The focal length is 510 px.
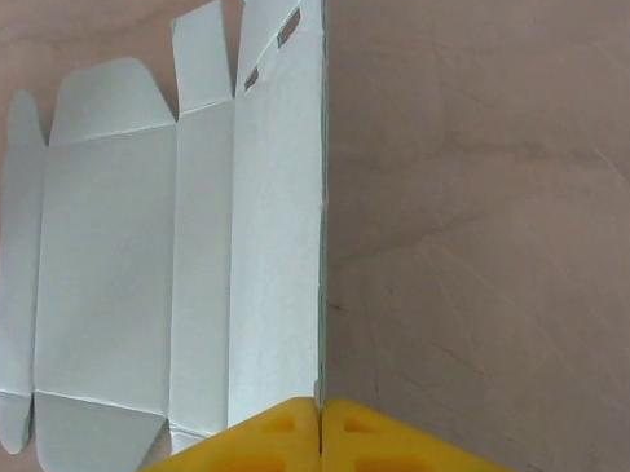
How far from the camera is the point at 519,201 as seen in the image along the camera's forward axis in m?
0.189

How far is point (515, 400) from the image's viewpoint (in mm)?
179

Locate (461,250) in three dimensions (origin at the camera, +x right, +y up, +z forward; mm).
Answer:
(56, -5, 195)

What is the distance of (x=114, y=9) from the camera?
0.307m

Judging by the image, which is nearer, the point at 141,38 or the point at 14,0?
the point at 141,38

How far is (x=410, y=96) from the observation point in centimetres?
21.4

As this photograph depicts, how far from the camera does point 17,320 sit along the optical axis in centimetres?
30.1

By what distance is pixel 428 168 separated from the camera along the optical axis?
206 mm

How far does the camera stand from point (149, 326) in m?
0.254

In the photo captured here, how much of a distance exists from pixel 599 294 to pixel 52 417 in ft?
0.896

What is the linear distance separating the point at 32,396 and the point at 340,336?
0.632ft

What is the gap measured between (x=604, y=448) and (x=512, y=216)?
0.083 m

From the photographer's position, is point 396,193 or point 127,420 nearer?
point 396,193

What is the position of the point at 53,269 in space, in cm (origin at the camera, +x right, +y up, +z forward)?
(-15.1, -1.9, 29.2)

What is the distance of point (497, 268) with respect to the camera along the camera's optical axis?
18.8cm

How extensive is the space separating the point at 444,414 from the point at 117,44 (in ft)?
0.887

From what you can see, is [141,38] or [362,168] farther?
[141,38]

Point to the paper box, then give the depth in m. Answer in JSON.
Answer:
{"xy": [111, 260], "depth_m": 0.273}
